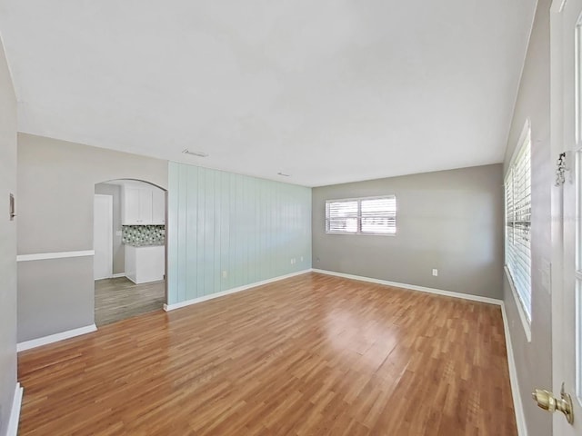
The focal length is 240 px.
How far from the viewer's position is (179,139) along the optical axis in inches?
111

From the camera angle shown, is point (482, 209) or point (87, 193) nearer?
point (87, 193)

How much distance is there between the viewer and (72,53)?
1378 millimetres

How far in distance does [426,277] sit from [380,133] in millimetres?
3264

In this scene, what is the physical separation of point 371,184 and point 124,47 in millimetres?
4890

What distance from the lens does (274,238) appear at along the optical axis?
18.0 feet

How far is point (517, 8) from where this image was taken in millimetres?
1099

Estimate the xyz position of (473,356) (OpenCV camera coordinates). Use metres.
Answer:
(1.84, 1.40, 2.42)

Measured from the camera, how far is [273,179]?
530cm

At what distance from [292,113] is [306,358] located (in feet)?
7.72

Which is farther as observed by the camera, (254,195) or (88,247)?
(254,195)

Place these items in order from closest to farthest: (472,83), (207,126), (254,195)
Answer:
(472,83) → (207,126) → (254,195)

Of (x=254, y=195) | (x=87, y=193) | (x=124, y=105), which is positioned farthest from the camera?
(x=254, y=195)

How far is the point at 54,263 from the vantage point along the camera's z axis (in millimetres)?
2781

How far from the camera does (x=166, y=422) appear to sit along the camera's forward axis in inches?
64.4

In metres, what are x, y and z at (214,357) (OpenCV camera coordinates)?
(-0.78, 1.41, 2.43)

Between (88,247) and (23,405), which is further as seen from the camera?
(88,247)

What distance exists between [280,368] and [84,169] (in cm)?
329

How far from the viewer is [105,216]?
5805 mm

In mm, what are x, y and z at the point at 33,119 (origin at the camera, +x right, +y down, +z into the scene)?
(-2421, -927, 2250)

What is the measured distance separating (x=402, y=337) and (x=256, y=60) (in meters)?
3.11

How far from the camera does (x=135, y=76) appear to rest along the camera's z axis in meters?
1.60

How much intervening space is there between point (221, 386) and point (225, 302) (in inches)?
83.7
